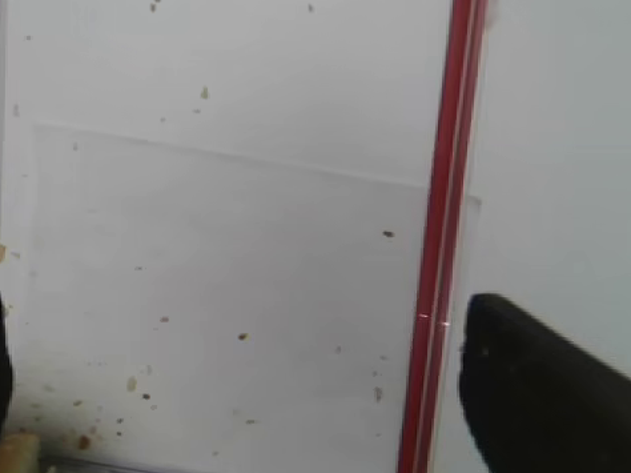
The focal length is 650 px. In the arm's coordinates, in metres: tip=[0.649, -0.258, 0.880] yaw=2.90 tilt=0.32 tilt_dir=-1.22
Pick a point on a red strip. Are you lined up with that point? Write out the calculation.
Red strip: pixel (451, 184)
Going straight down, the gripper lands at: (290, 223)
Error right in the image ≈ 0.054 m
Error up in the image ≈ 0.015 m
Image right, in the arm's axes = (cos(yaw), sin(yaw)) = (cos(2.90), sin(2.90)) = (-0.971, 0.239)
Image up, in the arm's axes = (-sin(yaw), cos(yaw)) = (-0.239, -0.971)
Move = error right * image right + error up * image up = 0.054 * (-0.971, 0.239) + 0.015 * (-0.239, -0.971) = (-0.056, -0.002) m
New position = tip + move = (0.649, -0.258) + (-0.056, -0.002) = (0.593, -0.260) m
Distance to move = sqrt((-0.056)^2 + (-0.002)^2) = 0.056 m
Lined up (within 0.02 m)? 0.056 >= 0.02, so no
